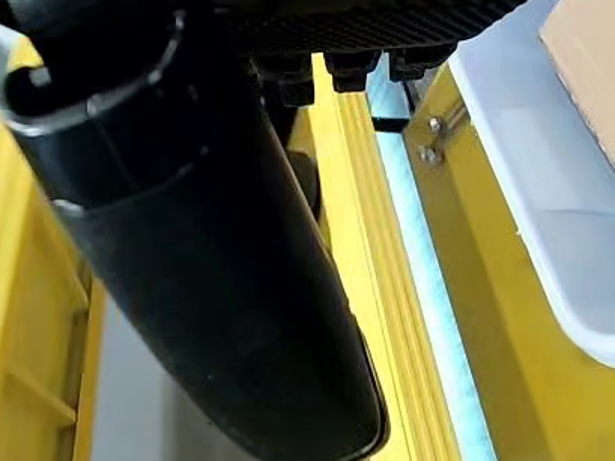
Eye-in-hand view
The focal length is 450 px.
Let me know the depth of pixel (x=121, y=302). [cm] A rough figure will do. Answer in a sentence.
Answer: The estimated depth of pixel (x=121, y=302) from the camera is 7 cm.
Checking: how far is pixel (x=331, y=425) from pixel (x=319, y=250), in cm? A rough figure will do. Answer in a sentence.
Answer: Pixel (x=319, y=250) lies at a distance from pixel (x=331, y=425) of about 4 cm.
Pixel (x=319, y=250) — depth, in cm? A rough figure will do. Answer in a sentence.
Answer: From the viewpoint of this photo, pixel (x=319, y=250) is 8 cm away.
